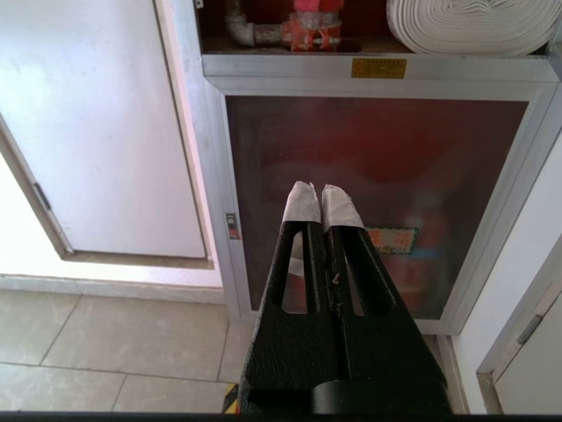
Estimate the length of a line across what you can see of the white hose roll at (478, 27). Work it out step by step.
True size ≈ 26.4 cm
Opposite edges: (390, 27), (555, 27)
Size in pixels = 555 - 390 = 165 px
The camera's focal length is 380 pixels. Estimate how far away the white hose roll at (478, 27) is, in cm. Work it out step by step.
Depth = focal length × true size / size in pixels = 380 × 26.4 / 165 = 60.8 cm
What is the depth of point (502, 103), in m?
0.67
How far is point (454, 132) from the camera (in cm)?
71.6
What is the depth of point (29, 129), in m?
1.05
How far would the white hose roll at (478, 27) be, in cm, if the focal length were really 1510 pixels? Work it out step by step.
Depth = focal length × true size / size in pixels = 1510 × 26.4 / 165 = 241.6 cm
